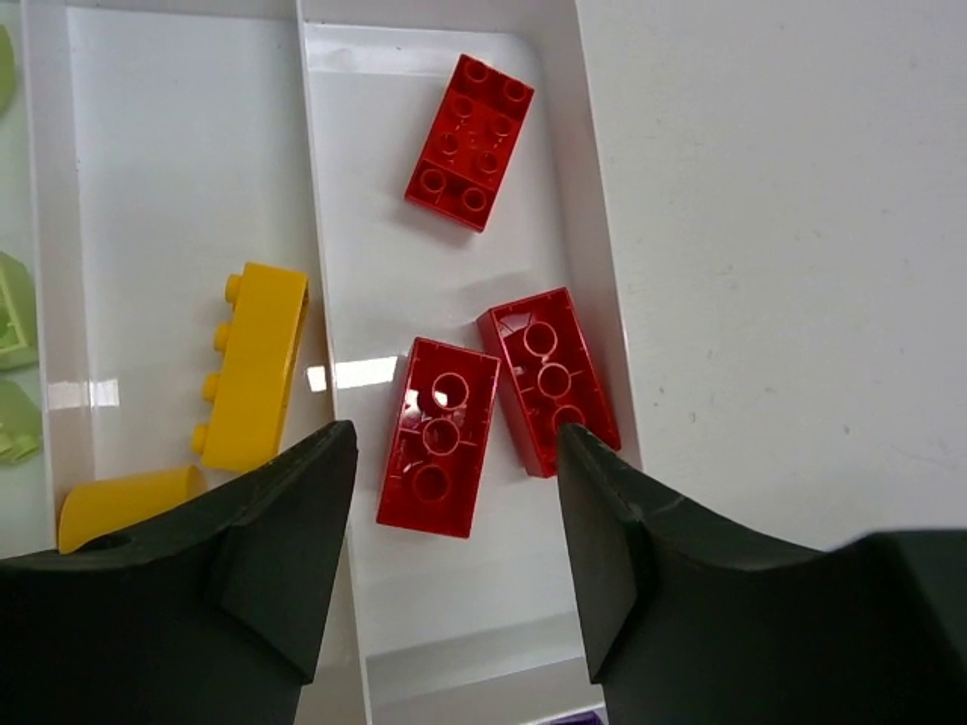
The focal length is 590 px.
Query: Loading items starting from the right side of the image, is the light green lego seen at column 24, row 340 loaded before or after the clamped red brick seen at column 552, row 388?
[1] after
[2] before
Result: [1]
Query: If you stood facing the lens, would the light green lego seen at column 24, row 340 be on your right compared to the red lego seen at column 478, row 121?
[1] no
[2] yes
Result: [2]
Query: With y growing downward, would a filter keeping objects whose y is smaller than the y of the red lego seen at column 478, row 121 keep the light green lego seen at column 24, row 340?
[1] no
[2] yes
Result: [1]
